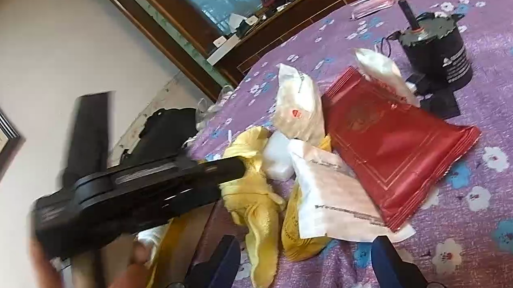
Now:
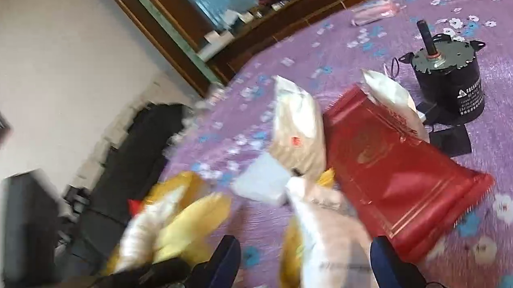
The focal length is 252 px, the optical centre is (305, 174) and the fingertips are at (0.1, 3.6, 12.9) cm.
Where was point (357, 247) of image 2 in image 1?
[352, 197]
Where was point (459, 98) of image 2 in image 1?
[444, 66]
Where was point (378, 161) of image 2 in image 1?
[371, 126]
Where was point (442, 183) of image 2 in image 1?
[430, 137]
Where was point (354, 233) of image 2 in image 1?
[351, 187]
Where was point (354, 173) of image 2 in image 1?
[350, 139]
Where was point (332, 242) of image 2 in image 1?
[327, 189]
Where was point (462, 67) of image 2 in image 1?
[443, 36]
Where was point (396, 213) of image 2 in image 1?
[389, 168]
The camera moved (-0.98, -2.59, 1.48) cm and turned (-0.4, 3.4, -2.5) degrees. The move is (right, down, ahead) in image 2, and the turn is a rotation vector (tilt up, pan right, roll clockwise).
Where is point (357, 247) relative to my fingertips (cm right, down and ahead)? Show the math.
Same point in image 1: (352, 197)
Lens distortion: small
Without the rotation = (352, 197) rotated by (0.4, -3.4, 2.5) degrees = (336, 197)
Parallax in y = 197 - 247 = -50 px
Pixels from centre = 197 - 174 = 23 px
Depth = (focal length * move down - pixels from centre * move ahead) / parallax = (252 * (-2.59) - 23 * 1.48) / (-50) = (-652.68 - 34.04) / (-50) = -686.72 / (-50) = 13.7 cm
Right of the camera ≈ 3.0 cm
Down from the camera ≈ 4.2 cm
Offset = (right, down, depth) - fingertips = (3.0, 4.2, 13.7) - (0.1, 3.6, 12.9) = (2.9, 0.6, 0.8) cm
Would the fingertips close on that exact spot? maybe
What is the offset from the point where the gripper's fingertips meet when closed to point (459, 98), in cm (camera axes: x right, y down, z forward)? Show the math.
Same point in image 1: (444, 66)
Lens distortion: significant, but it mostly cancels in the depth
Without the rotation = (444, 66) rotated by (0.4, -3.4, 2.5) degrees = (430, 73)
Parallax in x = 430 - 459 = -29 px
Pixels from centre = 430 - 305 = 125 px
Depth = (focal length * move right - pixels from centre * move ahead) / parallax = (252 * (-0.98) - 125 * 1.48) / (-29) = (-246.96 - 185) / (-29) = -431.96 / (-29) = 14.9 cm
Right of the camera ≈ 11.0 cm
Down from the camera ≈ -5.5 cm
Offset = (right, down, depth) - fingertips = (11.0, -5.5, 14.9) - (0.1, 3.6, 12.9) = (10.9, -9.1, 2.0) cm
Would the fingertips close on that exact spot? no
